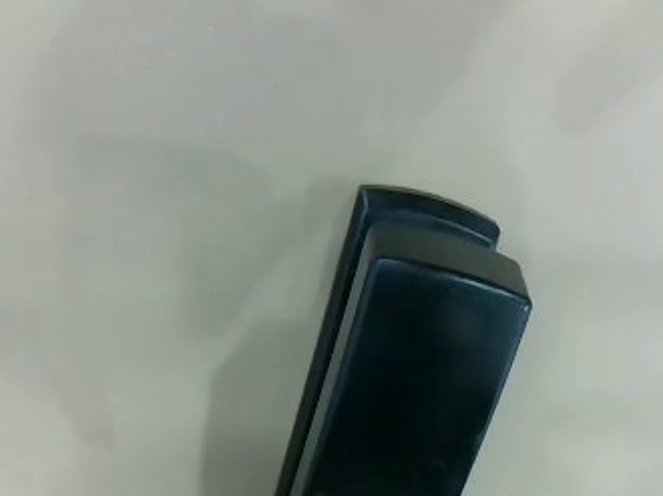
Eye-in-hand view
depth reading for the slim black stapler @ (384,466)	12.0 cm
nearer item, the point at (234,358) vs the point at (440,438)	the point at (440,438)
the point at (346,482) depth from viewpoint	12.2 cm
